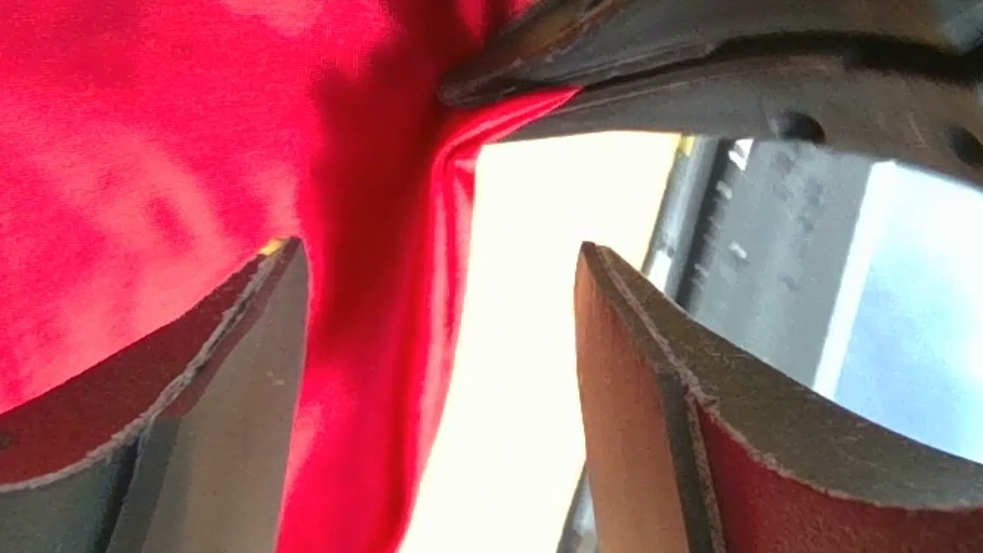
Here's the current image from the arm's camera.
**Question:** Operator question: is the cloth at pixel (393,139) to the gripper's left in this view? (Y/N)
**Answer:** Y

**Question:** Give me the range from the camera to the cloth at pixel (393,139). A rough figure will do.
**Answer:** Approx. 224 millimetres

